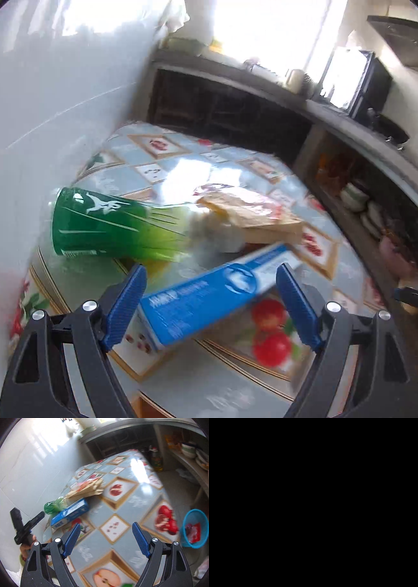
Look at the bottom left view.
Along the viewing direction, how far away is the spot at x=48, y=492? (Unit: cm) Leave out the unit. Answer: 45.3
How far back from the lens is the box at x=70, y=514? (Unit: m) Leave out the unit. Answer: 0.266
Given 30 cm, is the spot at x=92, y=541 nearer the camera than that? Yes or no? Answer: yes
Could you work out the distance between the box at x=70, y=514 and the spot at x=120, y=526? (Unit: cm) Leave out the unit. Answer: 18.2
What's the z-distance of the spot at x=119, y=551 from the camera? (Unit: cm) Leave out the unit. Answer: 15.1
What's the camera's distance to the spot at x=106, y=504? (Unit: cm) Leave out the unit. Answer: 25.5
